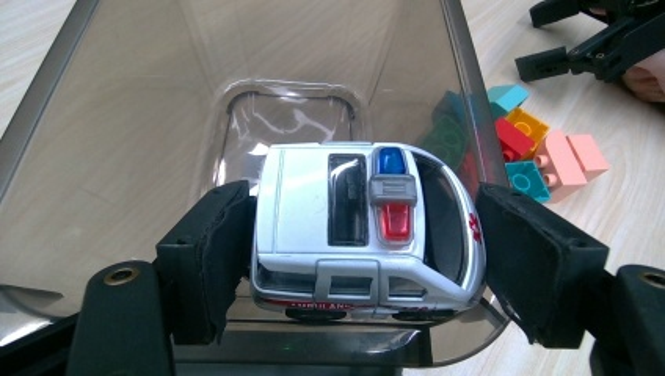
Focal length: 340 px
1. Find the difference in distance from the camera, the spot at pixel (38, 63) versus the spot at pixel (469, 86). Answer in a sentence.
My estimate is 15 centimeters.
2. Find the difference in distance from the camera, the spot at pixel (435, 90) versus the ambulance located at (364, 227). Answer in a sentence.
My estimate is 8 centimeters.
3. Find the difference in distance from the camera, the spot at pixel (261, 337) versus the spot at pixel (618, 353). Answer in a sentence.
My estimate is 2 centimeters.
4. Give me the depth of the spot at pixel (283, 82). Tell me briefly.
29 centimeters from the camera.
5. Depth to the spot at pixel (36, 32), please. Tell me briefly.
30 centimeters, roughly.
